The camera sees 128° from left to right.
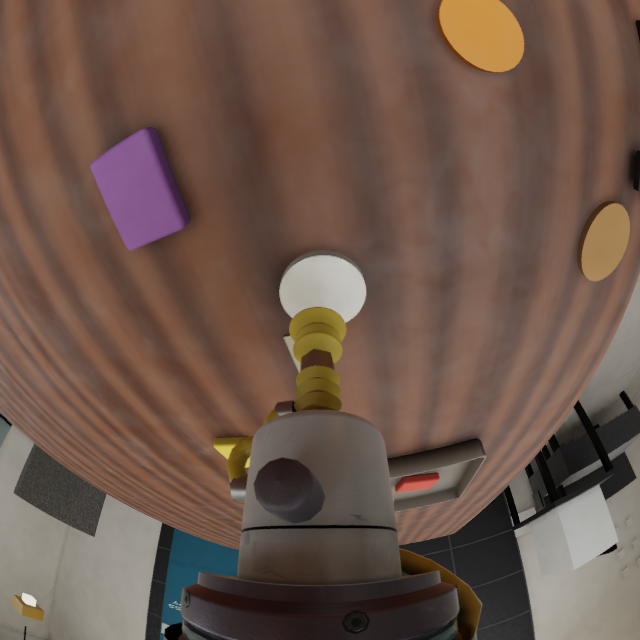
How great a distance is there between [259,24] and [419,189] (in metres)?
0.103

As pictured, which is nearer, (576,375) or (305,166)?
(305,166)

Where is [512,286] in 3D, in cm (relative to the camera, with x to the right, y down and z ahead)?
(11.9, -2.1, 14.8)

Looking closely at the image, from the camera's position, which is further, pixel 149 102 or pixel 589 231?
pixel 589 231

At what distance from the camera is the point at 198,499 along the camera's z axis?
41.1 centimetres

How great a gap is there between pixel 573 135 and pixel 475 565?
129.67 inches

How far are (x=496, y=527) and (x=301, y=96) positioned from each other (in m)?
3.424

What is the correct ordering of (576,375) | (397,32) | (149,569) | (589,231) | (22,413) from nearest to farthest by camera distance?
1. (397,32)
2. (589,231)
3. (576,375)
4. (22,413)
5. (149,569)

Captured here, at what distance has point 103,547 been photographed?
2.374 meters

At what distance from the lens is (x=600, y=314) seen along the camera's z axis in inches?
6.38

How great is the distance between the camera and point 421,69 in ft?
0.266

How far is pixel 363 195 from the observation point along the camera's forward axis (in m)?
0.119

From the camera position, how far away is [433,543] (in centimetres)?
208.6

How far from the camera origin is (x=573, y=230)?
12.1cm

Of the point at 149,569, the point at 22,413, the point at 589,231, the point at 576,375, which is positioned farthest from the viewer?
the point at 149,569

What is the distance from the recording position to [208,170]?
4.29 inches

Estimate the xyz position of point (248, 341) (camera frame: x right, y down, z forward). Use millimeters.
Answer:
(-44, 13, 172)

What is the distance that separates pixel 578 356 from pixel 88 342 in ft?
1.416

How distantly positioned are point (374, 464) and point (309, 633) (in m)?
0.043

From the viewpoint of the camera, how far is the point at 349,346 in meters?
0.175

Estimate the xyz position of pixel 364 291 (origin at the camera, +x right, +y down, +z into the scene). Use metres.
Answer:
(0.023, -0.014, 0.143)

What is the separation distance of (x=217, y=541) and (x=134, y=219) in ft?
4.013

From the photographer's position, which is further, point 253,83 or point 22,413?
point 22,413
